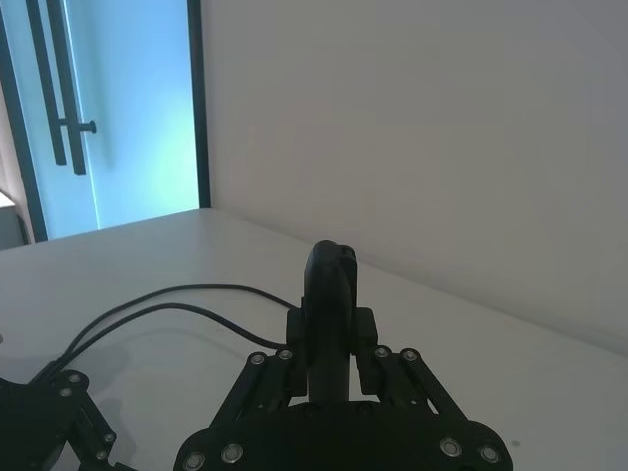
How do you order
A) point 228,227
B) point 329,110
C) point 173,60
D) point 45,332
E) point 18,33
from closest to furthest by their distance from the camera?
point 45,332, point 329,110, point 228,227, point 173,60, point 18,33

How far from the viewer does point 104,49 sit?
104.7cm

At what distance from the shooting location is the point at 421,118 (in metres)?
0.448

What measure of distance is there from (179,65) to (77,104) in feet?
1.949

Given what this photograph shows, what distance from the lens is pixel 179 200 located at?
0.960m

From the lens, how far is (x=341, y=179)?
0.543 m

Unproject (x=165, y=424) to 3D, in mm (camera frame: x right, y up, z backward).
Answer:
(-102, -130, -268)

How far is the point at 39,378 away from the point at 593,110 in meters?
0.505

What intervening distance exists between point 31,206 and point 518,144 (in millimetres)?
2046

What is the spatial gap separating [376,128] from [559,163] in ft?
0.675

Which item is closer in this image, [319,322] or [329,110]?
[319,322]

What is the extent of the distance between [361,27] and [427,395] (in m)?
0.457

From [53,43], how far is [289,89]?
1.036 m

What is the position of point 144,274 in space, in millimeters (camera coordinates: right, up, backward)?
(-206, -48, -478)

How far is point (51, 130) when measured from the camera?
4.360 feet

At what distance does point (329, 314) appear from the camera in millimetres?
154

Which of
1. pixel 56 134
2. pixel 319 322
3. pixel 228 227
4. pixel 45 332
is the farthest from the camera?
pixel 56 134

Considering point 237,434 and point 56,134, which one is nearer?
point 237,434

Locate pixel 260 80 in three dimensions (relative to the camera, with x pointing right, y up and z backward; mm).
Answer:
(-82, 236, -601)

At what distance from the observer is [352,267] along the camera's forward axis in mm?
157

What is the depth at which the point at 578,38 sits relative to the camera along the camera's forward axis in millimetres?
338

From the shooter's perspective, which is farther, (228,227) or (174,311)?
(228,227)

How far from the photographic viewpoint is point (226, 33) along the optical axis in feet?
2.057
